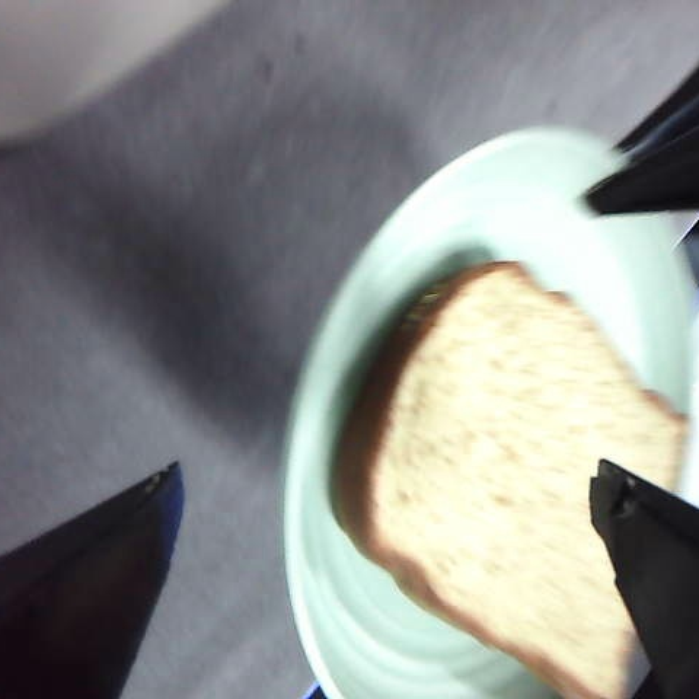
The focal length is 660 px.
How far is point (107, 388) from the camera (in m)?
0.332
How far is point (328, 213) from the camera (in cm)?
36.9
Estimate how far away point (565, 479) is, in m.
0.233
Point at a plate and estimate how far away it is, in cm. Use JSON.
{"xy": [503, 203], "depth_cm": 22.2}
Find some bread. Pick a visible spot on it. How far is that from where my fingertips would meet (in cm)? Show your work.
Where the fingertips would meet: at (388, 483), depth ≈ 13.3 cm
Bread: at (490, 408), depth ≈ 21.9 cm
Forward = object depth − fingertip depth = 21.9 − 13.3 = 8.6 cm
Right of the fingertips ≈ 3.4 cm
Down from the fingertips ≈ -0.8 cm
Total distance = √(forward² + right² + down²) = √(8.6² + 3.4² + (-0.8)²) = 9.3 cm
